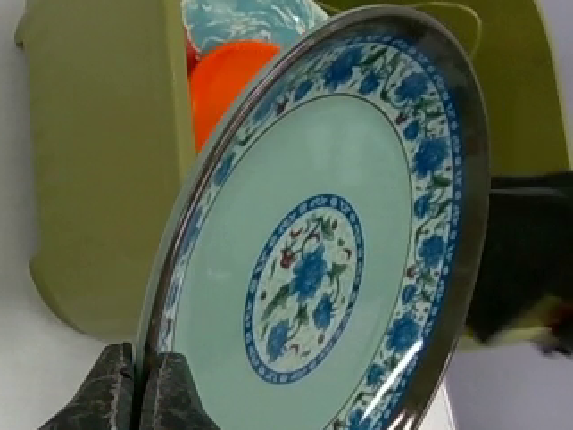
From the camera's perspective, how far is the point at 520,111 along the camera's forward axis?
1.911 feet

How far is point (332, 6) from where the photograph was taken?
582 mm

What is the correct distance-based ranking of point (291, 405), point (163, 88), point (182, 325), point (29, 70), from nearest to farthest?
point (182, 325), point (291, 405), point (163, 88), point (29, 70)

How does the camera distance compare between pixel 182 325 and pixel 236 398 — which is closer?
pixel 182 325

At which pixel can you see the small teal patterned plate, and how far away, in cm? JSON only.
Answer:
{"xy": [322, 256], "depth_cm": 20.1}

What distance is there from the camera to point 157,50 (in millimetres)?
280

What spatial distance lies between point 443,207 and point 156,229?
0.385ft

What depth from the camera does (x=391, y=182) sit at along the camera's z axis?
21.8cm

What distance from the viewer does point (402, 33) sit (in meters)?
0.186

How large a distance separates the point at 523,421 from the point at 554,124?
307mm

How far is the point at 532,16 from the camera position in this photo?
57.2 centimetres

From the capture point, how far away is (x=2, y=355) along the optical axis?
36.1cm

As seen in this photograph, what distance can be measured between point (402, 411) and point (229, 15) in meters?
0.278

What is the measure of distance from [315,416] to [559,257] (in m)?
0.124

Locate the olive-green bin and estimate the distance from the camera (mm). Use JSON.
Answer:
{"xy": [99, 104], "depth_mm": 320}

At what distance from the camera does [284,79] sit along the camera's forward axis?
15.7 cm

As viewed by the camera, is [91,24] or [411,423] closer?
[411,423]

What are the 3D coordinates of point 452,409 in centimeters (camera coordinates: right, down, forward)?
(17.2, 20.4, 75.1)

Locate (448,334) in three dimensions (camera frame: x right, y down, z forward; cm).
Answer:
(5.4, 4.1, 24.5)
